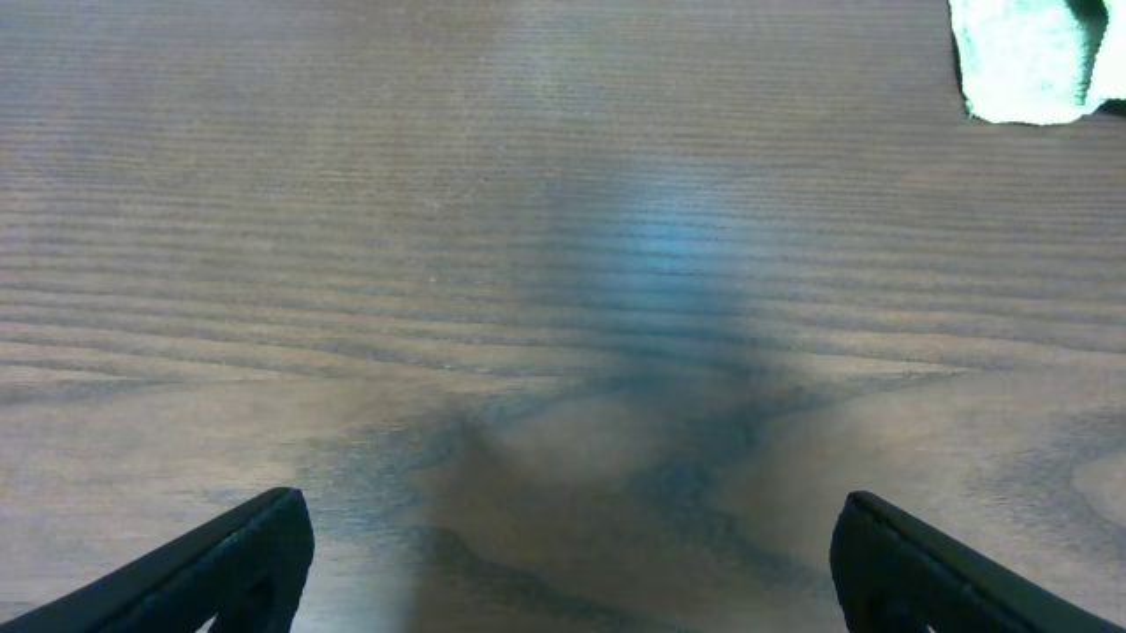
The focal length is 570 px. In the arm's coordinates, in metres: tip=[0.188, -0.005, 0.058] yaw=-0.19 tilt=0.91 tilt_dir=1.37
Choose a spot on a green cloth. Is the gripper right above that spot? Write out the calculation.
Green cloth: at (1042, 46)
Spot straight below the gripper: (558, 549)
Offset right in the image ≈ 0.209 m
Offset up in the image ≈ 0.206 m
Image right, in the arm's axes = (cos(yaw), sin(yaw)) = (cos(-0.19), sin(-0.19)) = (0.982, -0.189)
Image up, in the arm's axes = (-sin(yaw), cos(yaw)) = (0.189, 0.982)
Move = offset right × image right + offset up × image up = 0.209 × (0.982, -0.189) + 0.206 × (0.189, 0.982) = (0.244, 0.163) m
New position = tip + move = (0.188, -0.005) + (0.244, 0.163) = (0.432, 0.158) m
Distance to move = √(0.244² + 0.163²) = 0.293 m
Lined up (within 0.02 m)? 0.293 ≥ 0.02, so no
